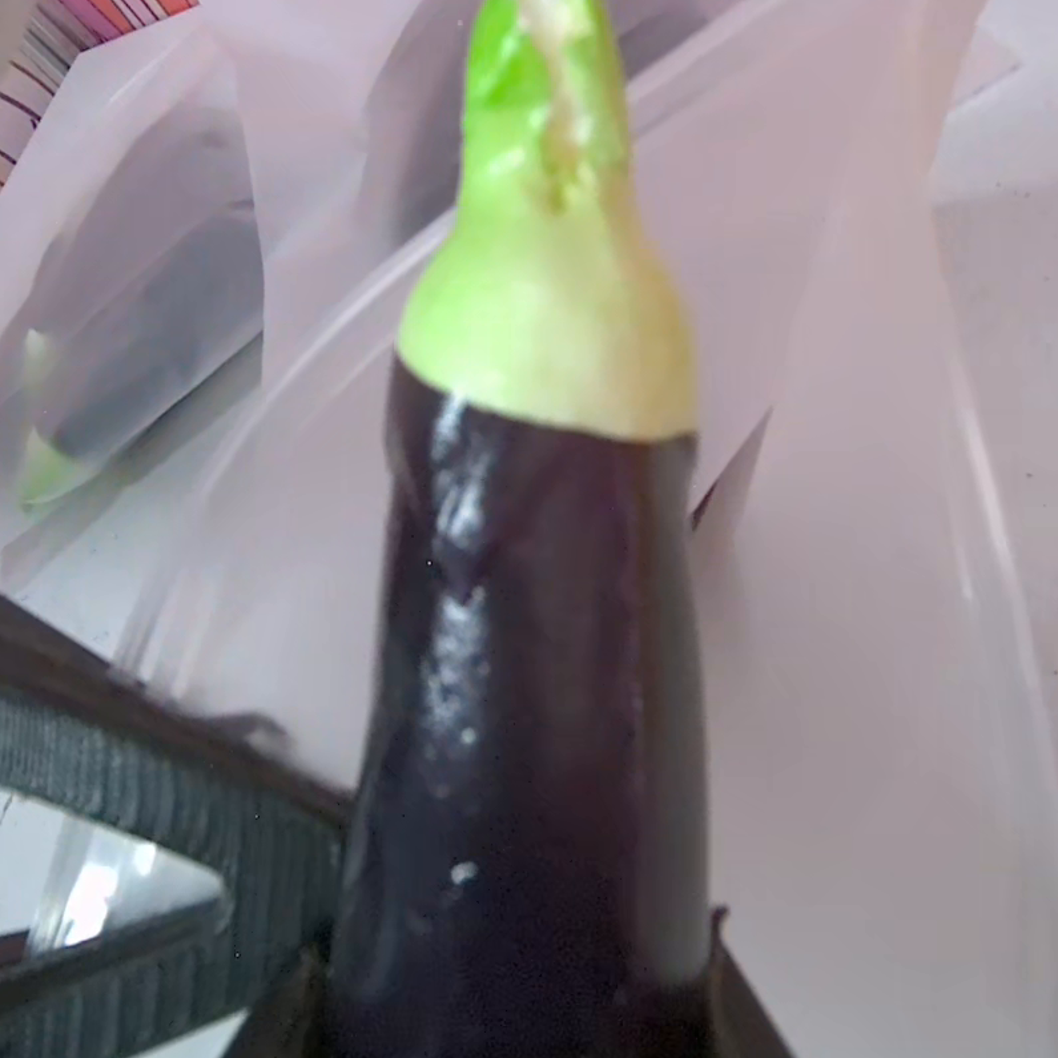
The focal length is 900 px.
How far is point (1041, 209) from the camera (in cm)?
23.7
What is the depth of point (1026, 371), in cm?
22.0
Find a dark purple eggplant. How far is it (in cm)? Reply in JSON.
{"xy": [514, 996], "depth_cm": 7.2}
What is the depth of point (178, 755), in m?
0.102
